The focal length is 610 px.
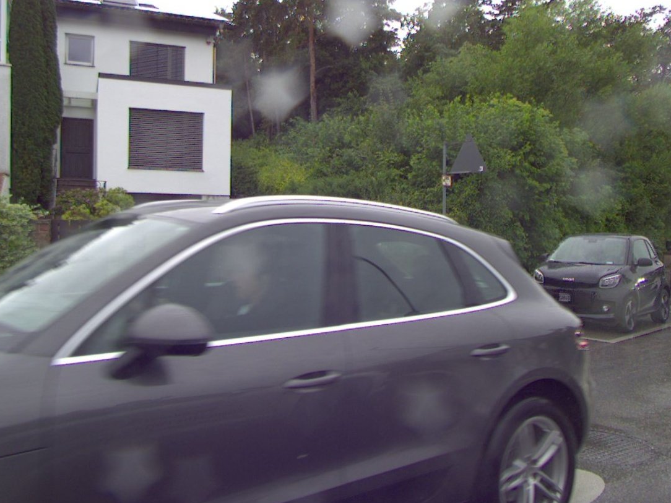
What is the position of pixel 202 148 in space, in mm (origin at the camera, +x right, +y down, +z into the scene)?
(-4221, -3111, 18886)

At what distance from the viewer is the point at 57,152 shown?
20.0 m

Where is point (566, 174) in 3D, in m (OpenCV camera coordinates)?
(5.70, -1.84, 15.37)

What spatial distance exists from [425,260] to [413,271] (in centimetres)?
12

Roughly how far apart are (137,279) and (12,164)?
15.9 metres

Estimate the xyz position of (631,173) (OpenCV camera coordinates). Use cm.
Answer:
(1011, -260, 2147)

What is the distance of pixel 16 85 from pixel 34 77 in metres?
0.55

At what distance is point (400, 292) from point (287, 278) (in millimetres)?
752

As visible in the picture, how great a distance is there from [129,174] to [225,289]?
15463mm

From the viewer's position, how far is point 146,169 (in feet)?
59.8

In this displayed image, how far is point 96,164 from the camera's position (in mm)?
17680

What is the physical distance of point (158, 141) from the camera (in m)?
18.5

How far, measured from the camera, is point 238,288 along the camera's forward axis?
372cm

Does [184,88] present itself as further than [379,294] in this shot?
Yes

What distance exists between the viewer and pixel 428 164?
14.8 m

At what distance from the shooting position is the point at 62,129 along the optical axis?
2001cm

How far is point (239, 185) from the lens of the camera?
31502mm

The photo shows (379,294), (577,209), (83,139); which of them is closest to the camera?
(379,294)

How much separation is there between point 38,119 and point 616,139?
789 inches

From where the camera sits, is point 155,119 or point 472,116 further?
point 155,119

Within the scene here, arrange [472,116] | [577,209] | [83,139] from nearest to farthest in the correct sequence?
[472,116]
[577,209]
[83,139]

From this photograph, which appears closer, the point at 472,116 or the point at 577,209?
the point at 472,116

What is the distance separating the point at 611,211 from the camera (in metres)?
20.3
